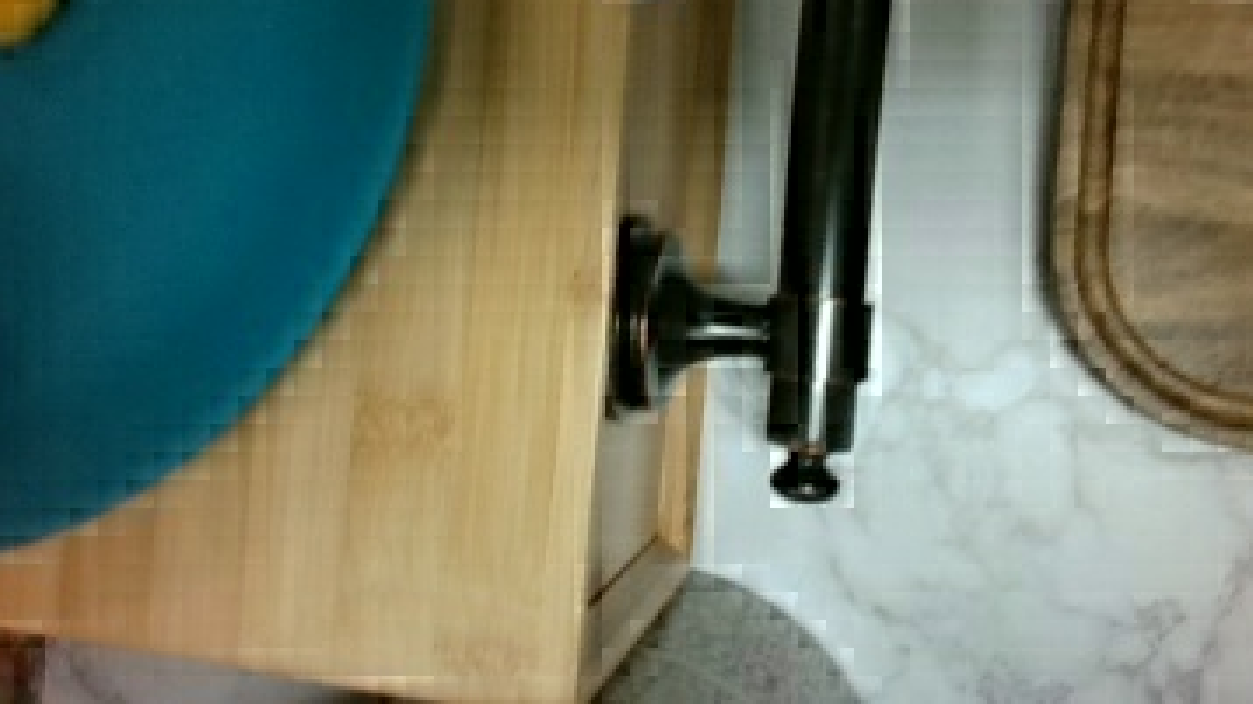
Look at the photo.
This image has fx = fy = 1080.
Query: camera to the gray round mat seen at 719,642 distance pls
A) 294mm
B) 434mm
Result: A
